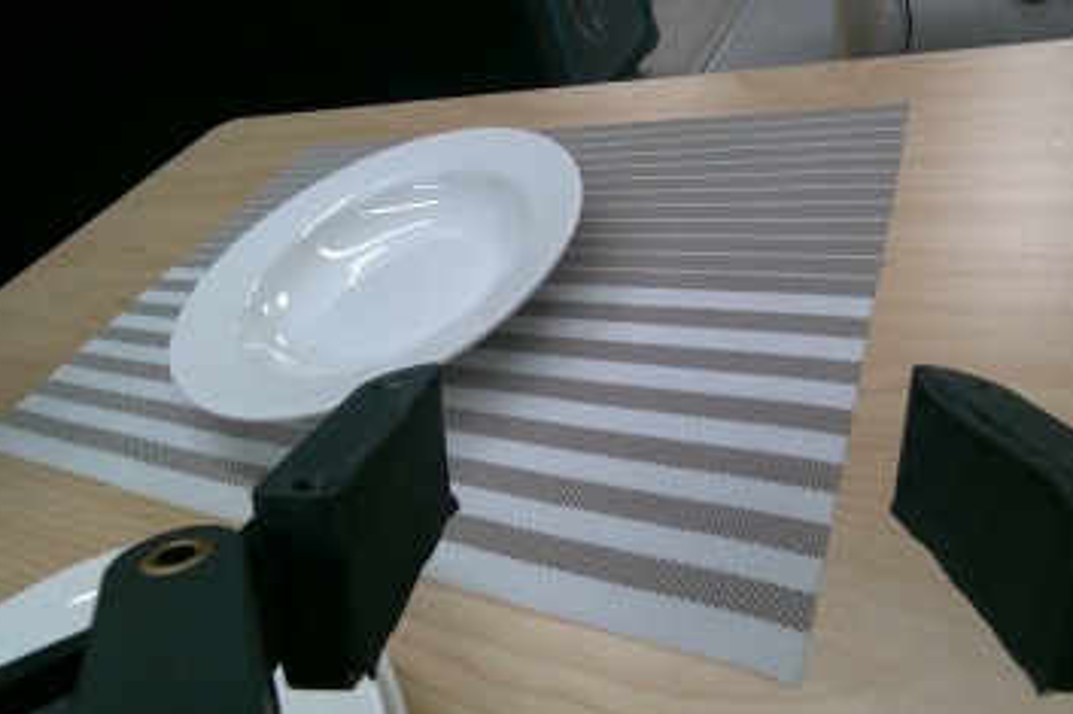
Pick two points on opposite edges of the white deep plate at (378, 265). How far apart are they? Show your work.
True size ~ 20.5 cm
Edge pixels: (172, 375), (579, 172)
Apparent size = sqrt((579 - 172)**2 + (375 - 172)**2) = 455 px
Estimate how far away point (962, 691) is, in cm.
16.5
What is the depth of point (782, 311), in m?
0.27
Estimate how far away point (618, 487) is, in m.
0.23
